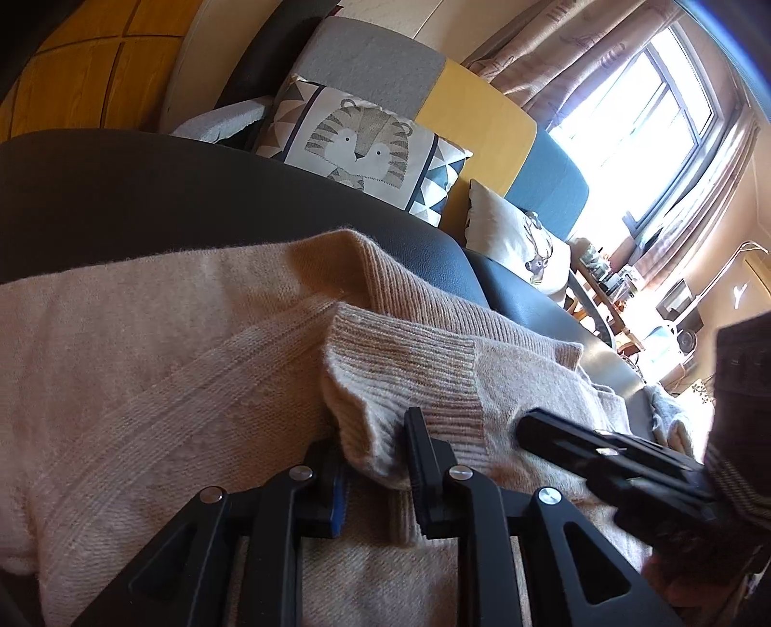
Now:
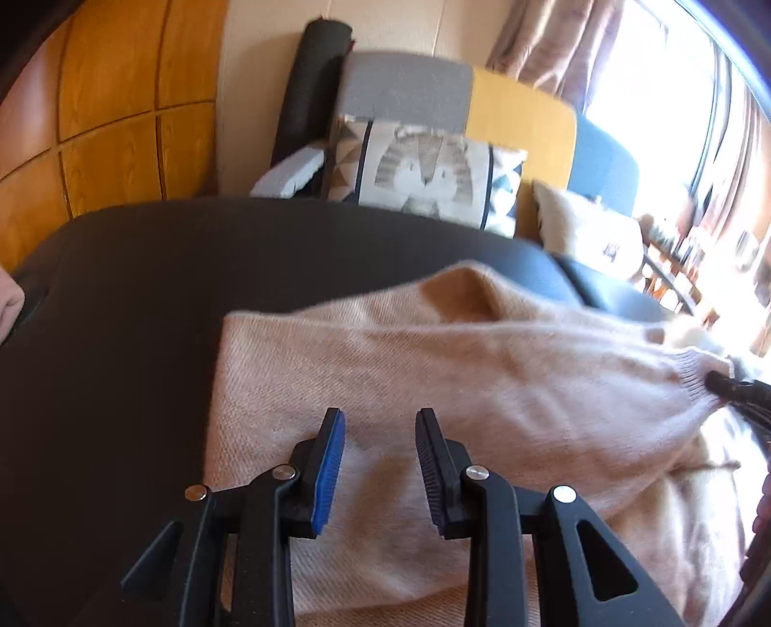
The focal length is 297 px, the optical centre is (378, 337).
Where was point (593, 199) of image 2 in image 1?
[528, 214]
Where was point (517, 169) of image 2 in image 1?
[455, 165]
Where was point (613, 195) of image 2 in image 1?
[551, 214]
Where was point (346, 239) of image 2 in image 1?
[236, 189]
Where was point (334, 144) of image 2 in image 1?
[278, 102]
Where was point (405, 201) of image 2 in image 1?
[331, 170]
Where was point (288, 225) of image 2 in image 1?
[184, 167]
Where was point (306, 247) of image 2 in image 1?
[190, 192]
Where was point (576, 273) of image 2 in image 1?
[489, 273]
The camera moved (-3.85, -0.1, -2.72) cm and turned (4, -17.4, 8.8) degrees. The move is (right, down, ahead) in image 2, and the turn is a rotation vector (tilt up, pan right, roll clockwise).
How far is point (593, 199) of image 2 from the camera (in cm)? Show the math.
In image 1: (528, 214)
Lens distortion: too large to triangulate
Depth ≈ 72.3 cm
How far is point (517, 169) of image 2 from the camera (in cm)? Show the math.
In image 1: (455, 165)
Lens distortion: too large to triangulate
Depth ≈ 65.3 cm
